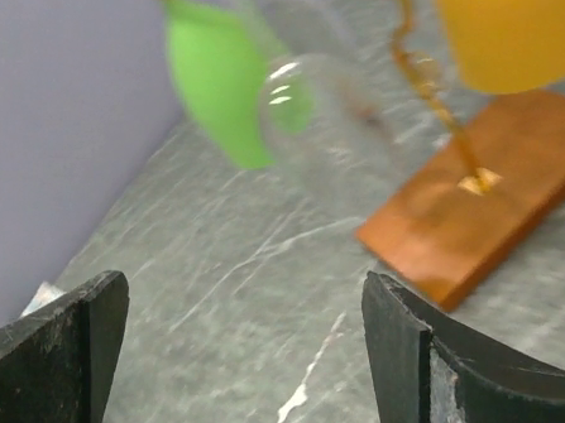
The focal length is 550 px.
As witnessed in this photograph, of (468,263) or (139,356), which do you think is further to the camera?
(139,356)

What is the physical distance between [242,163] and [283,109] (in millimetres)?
104

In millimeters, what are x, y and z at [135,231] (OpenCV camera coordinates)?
(-210, 29, 777)

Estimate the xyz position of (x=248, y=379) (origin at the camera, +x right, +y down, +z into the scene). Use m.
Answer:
(-0.032, 0.156, 0.504)

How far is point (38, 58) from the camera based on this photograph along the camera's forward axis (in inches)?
30.52

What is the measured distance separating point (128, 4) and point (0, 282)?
46.6 centimetres

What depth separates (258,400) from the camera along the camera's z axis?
1.587 feet

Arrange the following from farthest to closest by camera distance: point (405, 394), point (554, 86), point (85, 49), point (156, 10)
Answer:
point (156, 10) > point (85, 49) > point (554, 86) > point (405, 394)

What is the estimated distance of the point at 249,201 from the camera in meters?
0.671

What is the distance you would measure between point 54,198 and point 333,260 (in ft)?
1.606

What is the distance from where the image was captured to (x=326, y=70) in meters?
0.293

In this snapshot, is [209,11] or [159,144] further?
[159,144]

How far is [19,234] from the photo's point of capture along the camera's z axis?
79.3cm

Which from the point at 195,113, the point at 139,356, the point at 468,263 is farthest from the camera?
the point at 139,356

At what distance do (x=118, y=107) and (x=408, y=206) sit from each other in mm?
549

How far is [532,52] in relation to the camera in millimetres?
271

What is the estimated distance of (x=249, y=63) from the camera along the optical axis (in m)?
0.345

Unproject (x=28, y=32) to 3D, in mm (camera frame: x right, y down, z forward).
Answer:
(-358, -252, 759)

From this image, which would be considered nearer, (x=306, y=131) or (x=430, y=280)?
(x=306, y=131)

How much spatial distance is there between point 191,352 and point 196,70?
1.063ft

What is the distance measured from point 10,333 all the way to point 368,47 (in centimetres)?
70.6

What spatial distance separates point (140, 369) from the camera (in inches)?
23.36

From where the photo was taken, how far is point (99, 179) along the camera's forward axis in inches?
33.98
